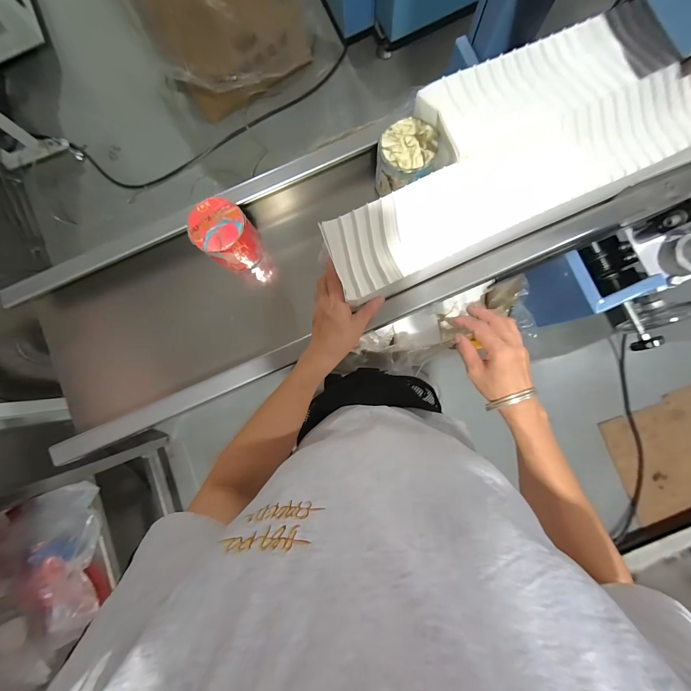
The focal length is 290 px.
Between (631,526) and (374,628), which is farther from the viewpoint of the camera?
(631,526)

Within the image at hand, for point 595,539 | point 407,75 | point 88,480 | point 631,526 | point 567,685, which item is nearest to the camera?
point 567,685

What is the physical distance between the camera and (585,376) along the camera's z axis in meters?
1.318

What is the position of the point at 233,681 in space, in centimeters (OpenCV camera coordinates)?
(-4.9, 14.7, 12.8)

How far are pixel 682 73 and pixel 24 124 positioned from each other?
257.2 cm

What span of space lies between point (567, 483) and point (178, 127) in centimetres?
210.3

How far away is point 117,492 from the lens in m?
1.211

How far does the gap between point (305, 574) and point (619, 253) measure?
84.1 cm

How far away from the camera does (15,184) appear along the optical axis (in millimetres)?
1473

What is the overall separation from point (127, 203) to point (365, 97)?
4.179 ft

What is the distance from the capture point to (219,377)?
47.4cm

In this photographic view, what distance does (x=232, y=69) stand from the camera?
3.756ft

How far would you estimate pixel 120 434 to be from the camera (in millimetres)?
471

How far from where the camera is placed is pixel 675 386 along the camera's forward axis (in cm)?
124.3

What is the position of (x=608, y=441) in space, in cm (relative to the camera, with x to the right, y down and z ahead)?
(112.4, 41.1, 125.4)

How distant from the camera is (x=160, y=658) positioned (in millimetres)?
134

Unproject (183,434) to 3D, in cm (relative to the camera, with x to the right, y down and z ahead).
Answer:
(-78.6, 43.3, 142.4)

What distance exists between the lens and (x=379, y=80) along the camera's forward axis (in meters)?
1.406

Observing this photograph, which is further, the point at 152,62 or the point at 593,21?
the point at 152,62

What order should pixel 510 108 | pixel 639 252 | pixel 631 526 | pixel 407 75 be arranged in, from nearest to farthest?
pixel 510 108, pixel 639 252, pixel 631 526, pixel 407 75

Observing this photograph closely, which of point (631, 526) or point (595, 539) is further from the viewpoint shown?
point (631, 526)

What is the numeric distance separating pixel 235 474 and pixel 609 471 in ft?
5.150

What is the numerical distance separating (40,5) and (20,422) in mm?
2085
